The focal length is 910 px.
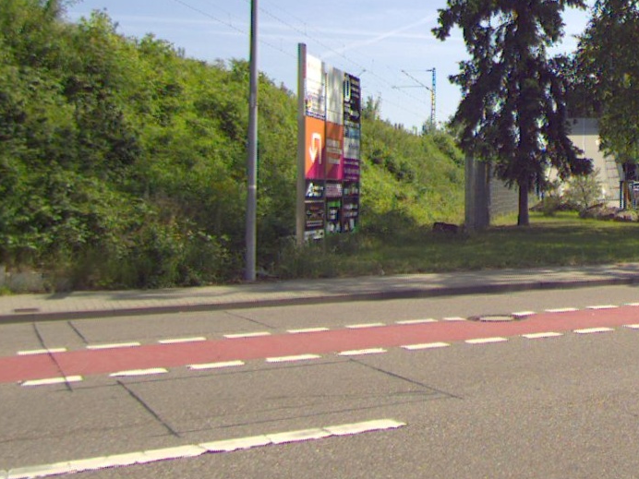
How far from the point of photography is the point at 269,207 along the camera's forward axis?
22.6 metres

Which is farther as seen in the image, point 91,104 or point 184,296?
point 91,104

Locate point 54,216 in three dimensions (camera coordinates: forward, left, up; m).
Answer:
(16.07, 4.18, 0.40)

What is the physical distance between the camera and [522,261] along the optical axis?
58.7 feet

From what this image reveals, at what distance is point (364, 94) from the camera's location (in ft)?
205

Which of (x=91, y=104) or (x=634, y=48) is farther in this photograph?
(x=634, y=48)

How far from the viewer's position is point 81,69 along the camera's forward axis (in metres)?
23.2

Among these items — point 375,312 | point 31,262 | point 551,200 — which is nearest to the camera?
point 375,312

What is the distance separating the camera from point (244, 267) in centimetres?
1618

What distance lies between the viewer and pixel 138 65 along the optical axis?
26871 millimetres

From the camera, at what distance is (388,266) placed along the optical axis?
56.9 ft

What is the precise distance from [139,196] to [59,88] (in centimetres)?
648

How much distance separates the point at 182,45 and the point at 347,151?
1802 centimetres

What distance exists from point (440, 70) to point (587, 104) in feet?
16.3

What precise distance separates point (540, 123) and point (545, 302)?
687 inches

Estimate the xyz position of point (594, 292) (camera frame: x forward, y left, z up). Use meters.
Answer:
(13.66, -4.24, -0.81)

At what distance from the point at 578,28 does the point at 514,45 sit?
2.93m

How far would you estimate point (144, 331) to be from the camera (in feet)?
37.2

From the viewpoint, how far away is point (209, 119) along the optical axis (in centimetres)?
2954

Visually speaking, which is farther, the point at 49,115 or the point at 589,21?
the point at 589,21

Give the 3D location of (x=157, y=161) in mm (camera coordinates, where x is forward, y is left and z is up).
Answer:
(21414, 3482, 1711)

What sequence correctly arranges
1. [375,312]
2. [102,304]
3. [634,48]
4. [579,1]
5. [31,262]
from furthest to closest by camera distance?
[579,1]
[634,48]
[31,262]
[102,304]
[375,312]

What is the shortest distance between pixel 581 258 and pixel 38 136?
10582 millimetres
